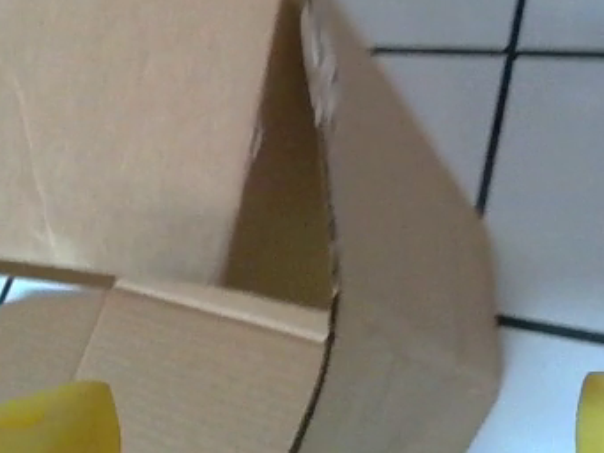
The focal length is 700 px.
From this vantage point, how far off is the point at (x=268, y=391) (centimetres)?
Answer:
approx. 24.7 cm
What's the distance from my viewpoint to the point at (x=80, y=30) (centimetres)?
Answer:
approx. 12.6 cm
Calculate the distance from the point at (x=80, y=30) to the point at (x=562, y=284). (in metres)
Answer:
approx. 0.163 m
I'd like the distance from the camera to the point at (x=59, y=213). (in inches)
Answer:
approx. 4.6 in
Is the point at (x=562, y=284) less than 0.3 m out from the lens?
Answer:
yes
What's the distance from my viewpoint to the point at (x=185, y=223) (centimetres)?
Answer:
approx. 10.7 cm
